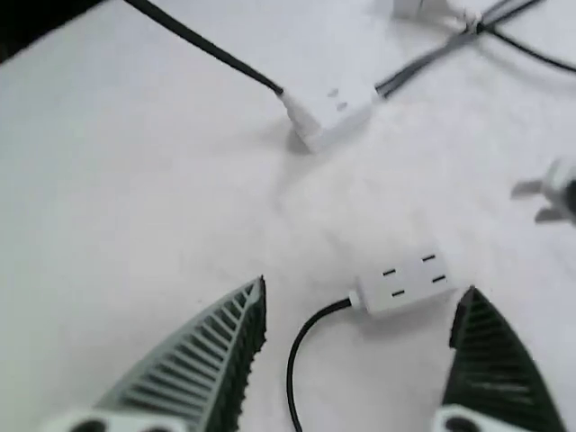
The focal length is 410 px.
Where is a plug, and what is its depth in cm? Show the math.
Pixel: (389, 290)
Opposite edges: (352, 302), (447, 270)
Size in pixels = √((447 - 352)² + (302 - 270)²) = 100 px
Actual size ≈ 5.5 cm
Depth = focal length · actual size / size in pixels = 410 · 5.5 / 100 = 22.6 cm
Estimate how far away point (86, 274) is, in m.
0.284
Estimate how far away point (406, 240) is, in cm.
23.6
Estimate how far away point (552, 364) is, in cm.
20.3
